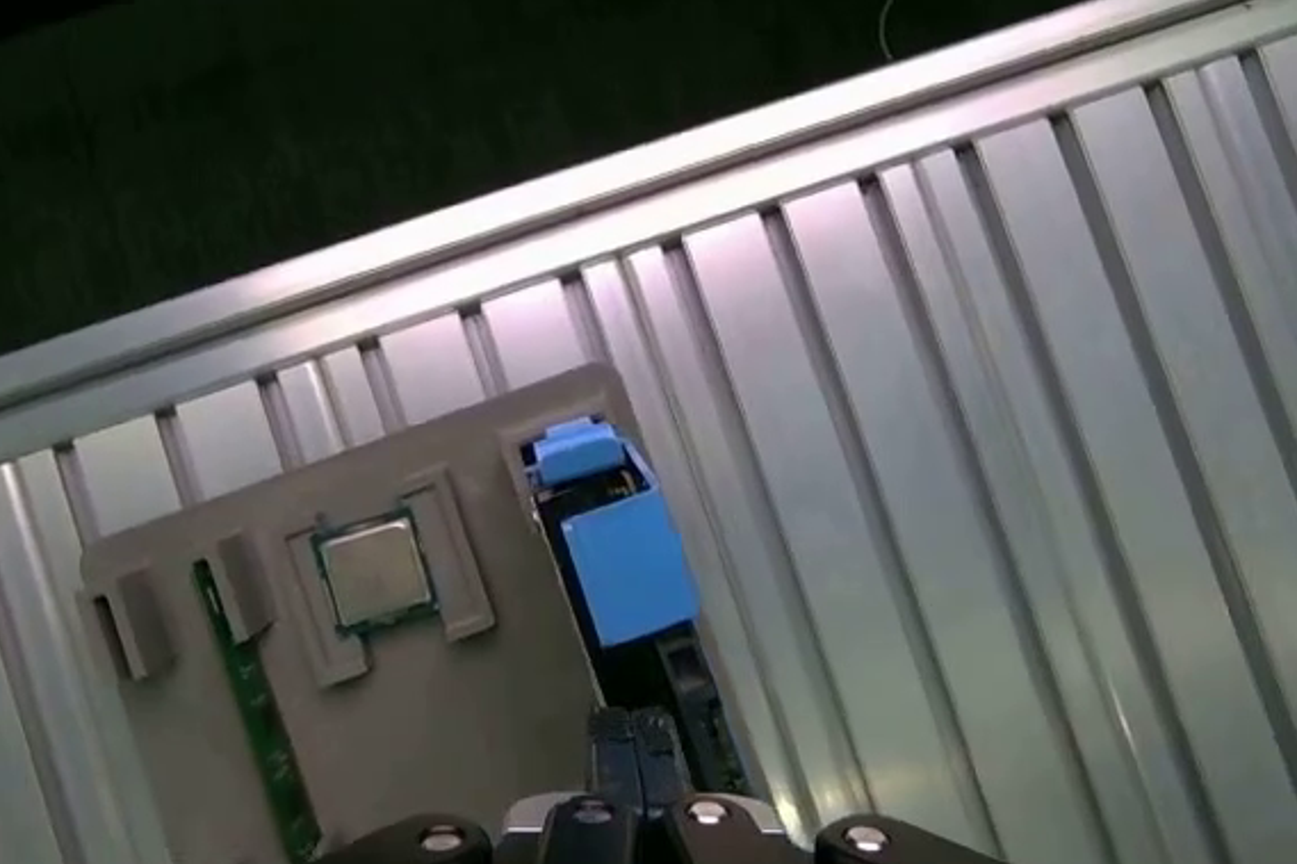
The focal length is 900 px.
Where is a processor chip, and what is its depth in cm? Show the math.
Pixel: (372, 561)
Edges: (360, 526), (388, 622)
Size in pixels = sqrt((388 - 360)^2 + (622 - 526)^2) = 100 px
True size: about 3.4 cm
Distance from the camera = focal length * true size / size in pixels = 900 * 3.4 / 100 = 30.6 cm
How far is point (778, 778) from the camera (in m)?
0.328
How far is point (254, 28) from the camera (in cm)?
113.4
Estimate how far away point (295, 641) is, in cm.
31.8
